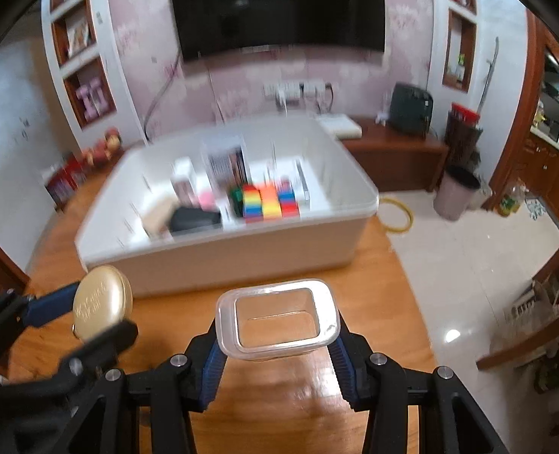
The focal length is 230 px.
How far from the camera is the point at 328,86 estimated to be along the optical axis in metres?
1.16

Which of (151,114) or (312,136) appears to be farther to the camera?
(151,114)

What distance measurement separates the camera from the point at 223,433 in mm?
132

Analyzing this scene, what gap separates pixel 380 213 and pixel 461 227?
56.6 cm

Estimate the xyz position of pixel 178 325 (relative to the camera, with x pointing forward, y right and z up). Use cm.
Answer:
(20.6, -10.3, -9.7)

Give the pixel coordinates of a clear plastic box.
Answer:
(278, 319)

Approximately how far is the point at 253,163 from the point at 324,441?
0.39m

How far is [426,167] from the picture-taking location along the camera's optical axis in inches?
46.57

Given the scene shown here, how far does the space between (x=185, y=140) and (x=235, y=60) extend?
989mm

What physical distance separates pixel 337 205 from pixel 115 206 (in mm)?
299

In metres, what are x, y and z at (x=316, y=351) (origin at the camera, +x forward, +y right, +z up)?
(0.182, 0.033, -0.109)

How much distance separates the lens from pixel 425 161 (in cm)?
114.3

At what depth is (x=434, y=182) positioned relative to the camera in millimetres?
1244

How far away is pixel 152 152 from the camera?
0.34 metres

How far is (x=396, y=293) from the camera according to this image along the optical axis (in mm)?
215

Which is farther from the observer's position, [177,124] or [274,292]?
[177,124]

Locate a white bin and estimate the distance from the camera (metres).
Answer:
[238,252], 0.193 metres

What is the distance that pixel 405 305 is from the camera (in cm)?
20.5

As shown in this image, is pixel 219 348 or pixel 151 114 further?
pixel 151 114
